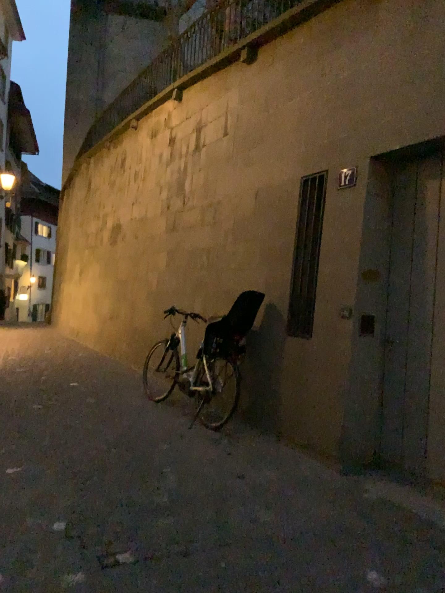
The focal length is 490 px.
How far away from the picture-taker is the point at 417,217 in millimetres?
3576

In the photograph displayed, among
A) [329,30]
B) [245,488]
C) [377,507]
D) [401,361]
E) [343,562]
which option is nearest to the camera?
[343,562]

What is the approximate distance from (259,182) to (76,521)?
3461mm

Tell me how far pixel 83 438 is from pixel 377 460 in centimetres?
239

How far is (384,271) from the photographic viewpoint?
3729 millimetres

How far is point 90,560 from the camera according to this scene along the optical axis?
2.36 m

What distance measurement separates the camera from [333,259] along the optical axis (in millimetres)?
3941

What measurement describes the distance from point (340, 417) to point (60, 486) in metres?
2.03

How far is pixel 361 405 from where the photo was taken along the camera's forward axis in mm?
3770

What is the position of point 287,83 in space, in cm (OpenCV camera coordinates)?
(64, -200, 478)

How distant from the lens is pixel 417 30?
3.40 meters

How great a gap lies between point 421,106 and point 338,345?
5.84 feet

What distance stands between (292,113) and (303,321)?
1960mm

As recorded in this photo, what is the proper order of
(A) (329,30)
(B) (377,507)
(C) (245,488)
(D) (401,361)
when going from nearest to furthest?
1. (B) (377,507)
2. (C) (245,488)
3. (D) (401,361)
4. (A) (329,30)

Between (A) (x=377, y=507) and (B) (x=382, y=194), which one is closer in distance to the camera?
(A) (x=377, y=507)

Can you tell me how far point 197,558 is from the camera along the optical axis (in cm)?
242

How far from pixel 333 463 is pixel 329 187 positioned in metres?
2.18

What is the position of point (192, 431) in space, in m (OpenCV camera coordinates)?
(-0.26, 1.27, 4.43)

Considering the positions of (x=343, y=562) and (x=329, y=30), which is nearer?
(x=343, y=562)

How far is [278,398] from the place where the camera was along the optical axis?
4492 mm

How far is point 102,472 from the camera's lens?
11.3 ft

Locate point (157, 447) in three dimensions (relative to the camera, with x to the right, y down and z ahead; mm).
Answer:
(-518, 1271, 3994)
